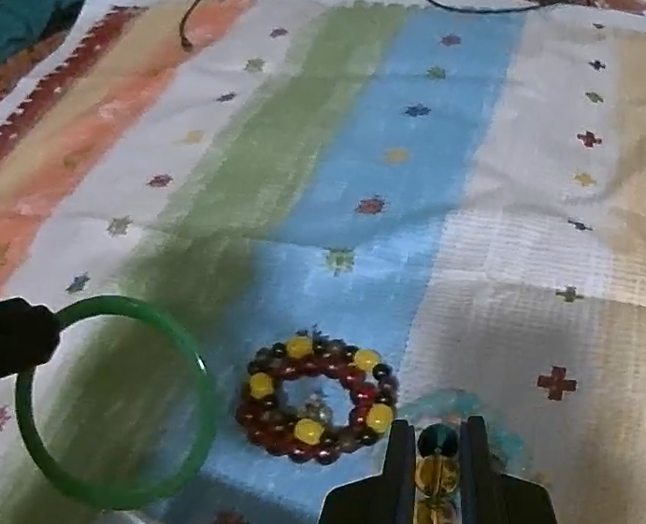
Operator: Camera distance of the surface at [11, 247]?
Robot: About 45.8 cm.
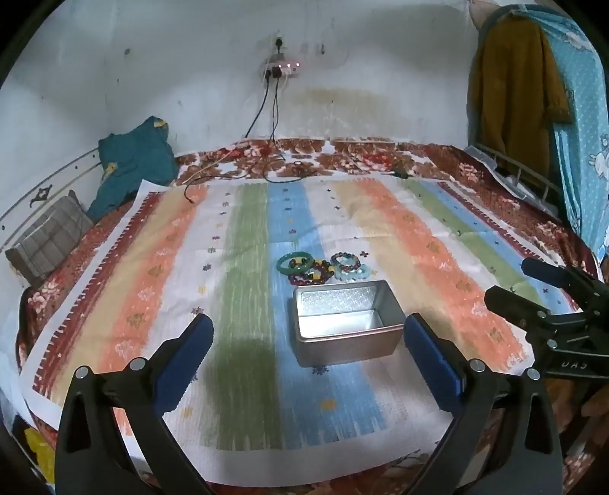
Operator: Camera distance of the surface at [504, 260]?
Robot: About 47.9 cm.
